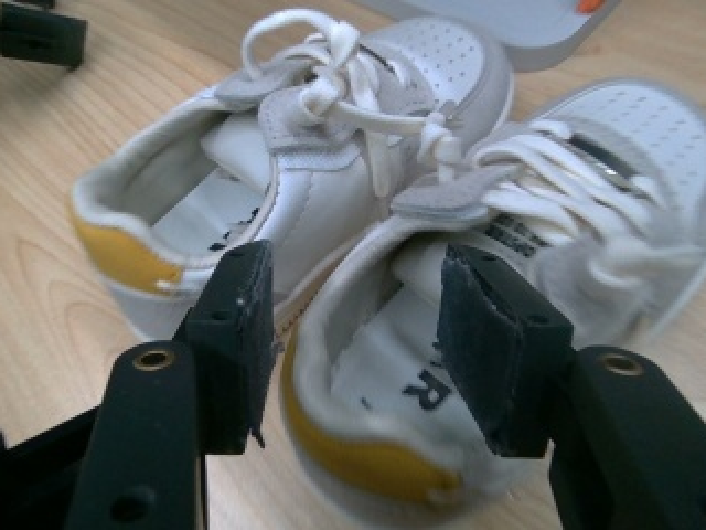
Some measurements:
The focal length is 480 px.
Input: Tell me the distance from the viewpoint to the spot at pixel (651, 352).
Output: 15.3 centimetres
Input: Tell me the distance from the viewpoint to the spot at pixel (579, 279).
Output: 9.9 centimetres
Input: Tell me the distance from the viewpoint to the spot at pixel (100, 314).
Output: 17.8 centimetres
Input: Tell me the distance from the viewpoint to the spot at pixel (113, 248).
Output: 11.0 centimetres
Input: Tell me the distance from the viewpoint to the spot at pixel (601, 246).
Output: 10.3 centimetres
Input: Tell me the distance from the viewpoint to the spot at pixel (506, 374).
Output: 7.6 centimetres
